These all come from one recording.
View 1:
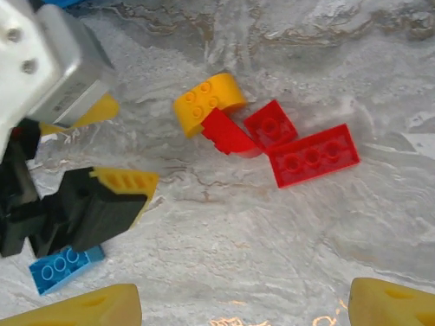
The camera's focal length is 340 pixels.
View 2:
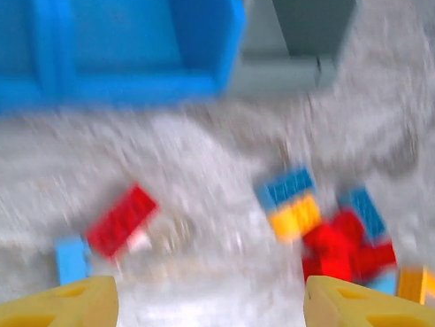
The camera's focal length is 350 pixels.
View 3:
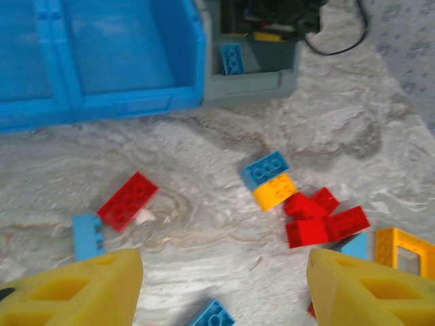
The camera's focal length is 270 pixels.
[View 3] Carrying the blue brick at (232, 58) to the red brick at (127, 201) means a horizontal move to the left in the frame.
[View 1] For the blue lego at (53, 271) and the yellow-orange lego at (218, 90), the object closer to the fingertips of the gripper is the yellow-orange lego.
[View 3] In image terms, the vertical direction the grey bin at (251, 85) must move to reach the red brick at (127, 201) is down.
